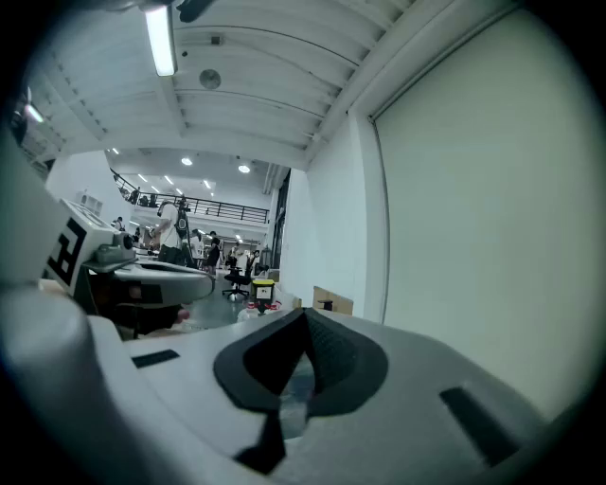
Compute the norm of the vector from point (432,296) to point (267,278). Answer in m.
3.12 m
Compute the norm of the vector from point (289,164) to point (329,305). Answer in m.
1.99 m
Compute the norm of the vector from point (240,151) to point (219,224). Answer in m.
5.75 m
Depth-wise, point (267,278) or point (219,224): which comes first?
Point (267,278)
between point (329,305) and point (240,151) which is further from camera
Point (240,151)
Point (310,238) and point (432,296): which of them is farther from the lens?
Point (310,238)
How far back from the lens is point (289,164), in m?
2.03 m
